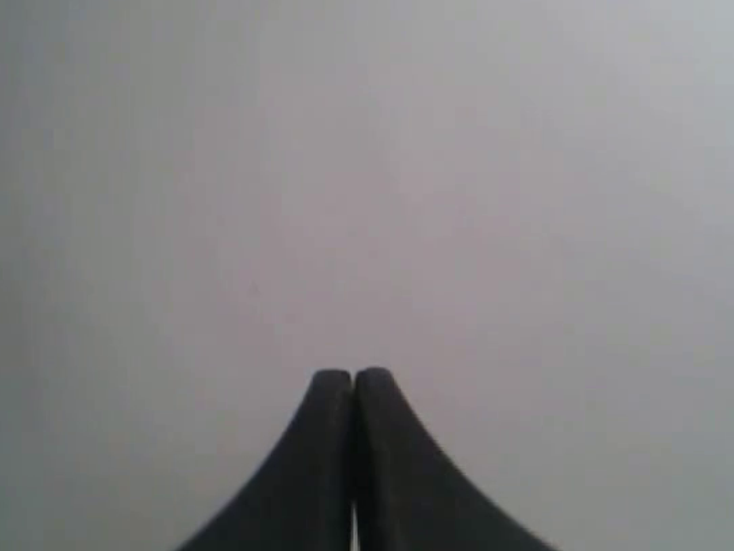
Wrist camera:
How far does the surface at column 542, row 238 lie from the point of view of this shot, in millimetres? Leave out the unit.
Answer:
386
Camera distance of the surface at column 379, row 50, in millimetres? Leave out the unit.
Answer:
383
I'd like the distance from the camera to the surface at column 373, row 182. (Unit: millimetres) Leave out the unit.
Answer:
385
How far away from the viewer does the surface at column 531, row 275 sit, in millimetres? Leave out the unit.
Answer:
387
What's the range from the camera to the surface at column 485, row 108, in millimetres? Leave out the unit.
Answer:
384
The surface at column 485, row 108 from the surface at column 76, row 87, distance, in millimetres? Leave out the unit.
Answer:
240
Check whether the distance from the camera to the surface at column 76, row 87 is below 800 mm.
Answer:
yes
